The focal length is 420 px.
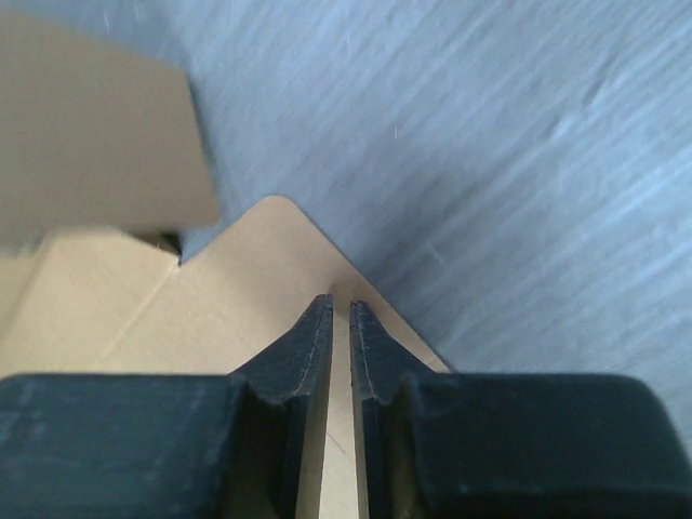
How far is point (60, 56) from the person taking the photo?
115mm

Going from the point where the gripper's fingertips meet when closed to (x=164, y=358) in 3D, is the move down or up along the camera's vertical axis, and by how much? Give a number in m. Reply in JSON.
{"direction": "down", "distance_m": 0.026}

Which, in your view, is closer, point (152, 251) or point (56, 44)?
point (56, 44)

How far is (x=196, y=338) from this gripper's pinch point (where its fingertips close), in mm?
68

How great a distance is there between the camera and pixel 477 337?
138mm

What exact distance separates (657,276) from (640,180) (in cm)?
2.7

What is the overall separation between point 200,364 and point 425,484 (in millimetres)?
165

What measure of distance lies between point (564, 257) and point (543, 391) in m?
0.10

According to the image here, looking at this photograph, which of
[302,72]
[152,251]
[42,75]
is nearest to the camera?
[42,75]

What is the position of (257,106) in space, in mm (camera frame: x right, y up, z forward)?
(-32, 54, 150)

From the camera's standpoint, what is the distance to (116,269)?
0.602 ft

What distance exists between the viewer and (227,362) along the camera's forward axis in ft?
0.57

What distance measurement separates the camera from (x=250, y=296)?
162 millimetres

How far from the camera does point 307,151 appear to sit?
14.6cm

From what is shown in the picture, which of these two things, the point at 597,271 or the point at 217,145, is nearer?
the point at 597,271

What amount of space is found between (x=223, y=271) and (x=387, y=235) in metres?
0.07

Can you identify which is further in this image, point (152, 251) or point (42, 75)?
point (152, 251)

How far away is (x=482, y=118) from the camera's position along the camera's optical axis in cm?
12.5

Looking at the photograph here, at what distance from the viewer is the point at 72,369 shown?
21.1 centimetres

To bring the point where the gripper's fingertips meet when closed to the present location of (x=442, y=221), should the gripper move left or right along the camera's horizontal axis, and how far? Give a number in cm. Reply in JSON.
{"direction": "right", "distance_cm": 3.3}

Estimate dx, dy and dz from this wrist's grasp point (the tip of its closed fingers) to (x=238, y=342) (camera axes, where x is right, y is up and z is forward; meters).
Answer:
(-0.041, -0.015, 0.020)

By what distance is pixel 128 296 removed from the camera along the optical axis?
0.607ft

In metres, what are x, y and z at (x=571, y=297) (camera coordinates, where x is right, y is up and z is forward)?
(0.067, -0.012, 0.126)

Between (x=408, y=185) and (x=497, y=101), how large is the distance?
3.6 cm

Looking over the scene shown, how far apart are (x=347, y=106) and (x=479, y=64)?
0.04 m

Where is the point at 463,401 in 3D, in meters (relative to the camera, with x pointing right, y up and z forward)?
(0.009, -0.011, 0.034)

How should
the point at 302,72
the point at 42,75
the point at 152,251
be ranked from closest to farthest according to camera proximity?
the point at 42,75, the point at 302,72, the point at 152,251
